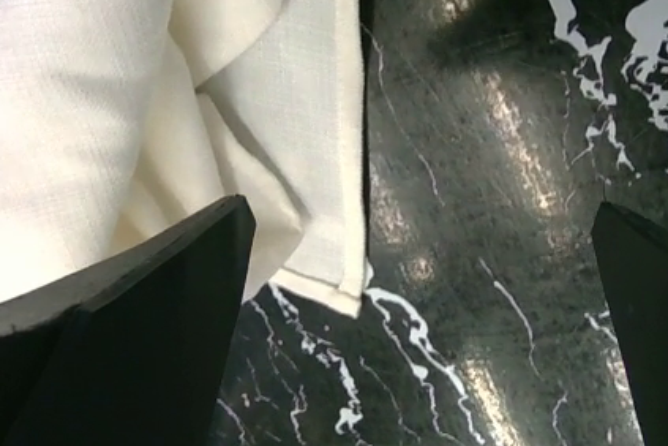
The left-right offset of the cream off-white cloth napkin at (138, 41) with respect to the end effector is 71 millimeters left.
The z-distance from the camera to the cream off-white cloth napkin is 157 millimeters.
